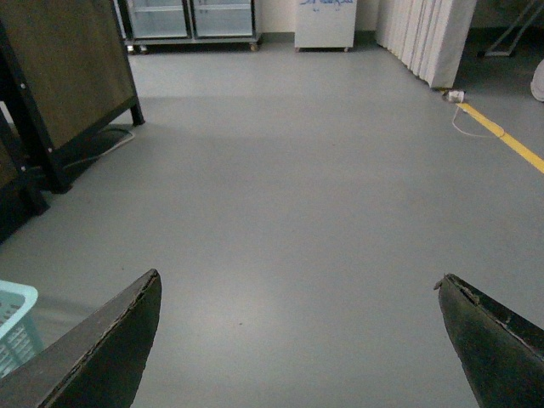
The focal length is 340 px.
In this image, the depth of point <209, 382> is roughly 61.3 centimeters.
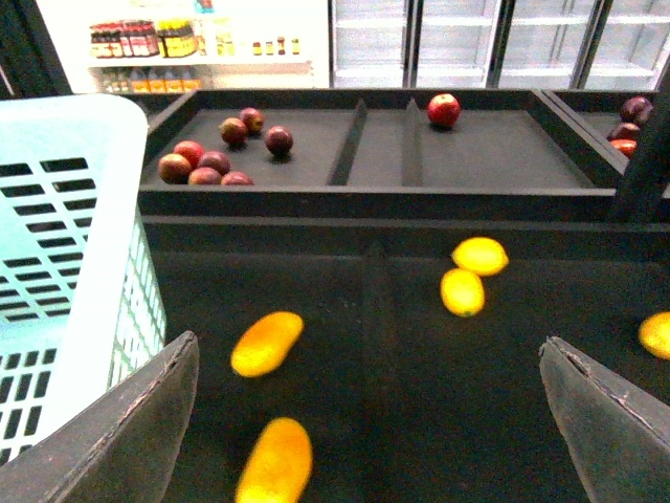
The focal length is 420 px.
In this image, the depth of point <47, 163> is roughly 27.0 centimeters.
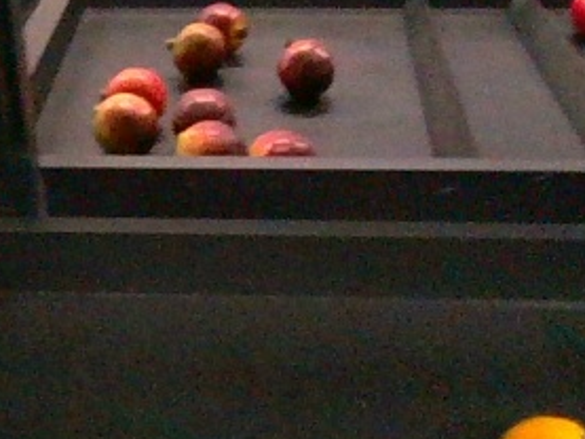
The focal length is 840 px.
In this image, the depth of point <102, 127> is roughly 95.3 centimeters.
